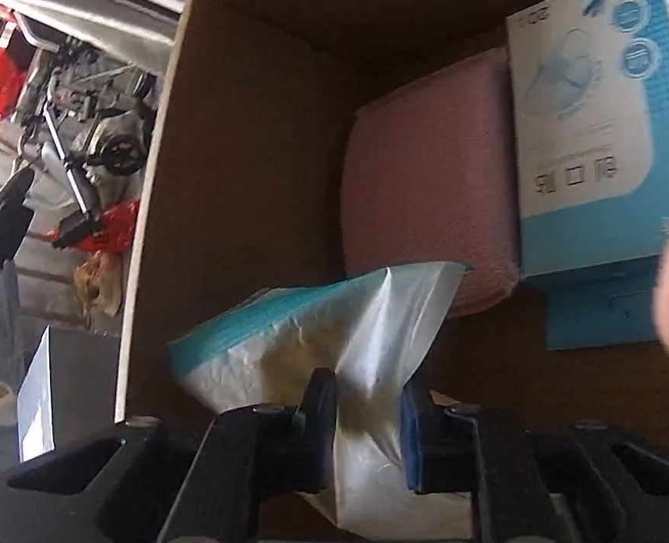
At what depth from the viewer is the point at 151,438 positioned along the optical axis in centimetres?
8.7

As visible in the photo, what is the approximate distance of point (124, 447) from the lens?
0.272 ft

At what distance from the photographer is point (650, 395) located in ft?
0.537

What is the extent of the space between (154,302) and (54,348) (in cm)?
101.6

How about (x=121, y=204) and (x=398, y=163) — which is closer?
(x=398, y=163)

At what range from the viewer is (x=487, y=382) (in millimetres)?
215

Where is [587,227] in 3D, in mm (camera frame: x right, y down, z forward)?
(80, -14, 171)

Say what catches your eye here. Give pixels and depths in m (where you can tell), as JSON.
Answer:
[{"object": "clear plastic bag", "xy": [354, 348]}, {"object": "cardboard box", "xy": [231, 103], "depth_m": 0.229}]

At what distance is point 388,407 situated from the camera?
0.415 feet

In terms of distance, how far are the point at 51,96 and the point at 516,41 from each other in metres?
1.518

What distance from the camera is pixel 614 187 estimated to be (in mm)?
165

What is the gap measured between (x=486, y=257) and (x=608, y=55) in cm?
8.4

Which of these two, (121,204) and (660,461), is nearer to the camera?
(660,461)

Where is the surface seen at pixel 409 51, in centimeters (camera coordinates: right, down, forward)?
(3.7, -10.9, 27.0)

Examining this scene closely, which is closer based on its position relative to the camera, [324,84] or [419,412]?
[419,412]

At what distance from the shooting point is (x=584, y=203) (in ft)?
0.566

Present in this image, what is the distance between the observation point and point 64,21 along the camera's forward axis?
4.112ft

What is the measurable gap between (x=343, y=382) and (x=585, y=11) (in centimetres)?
15.7
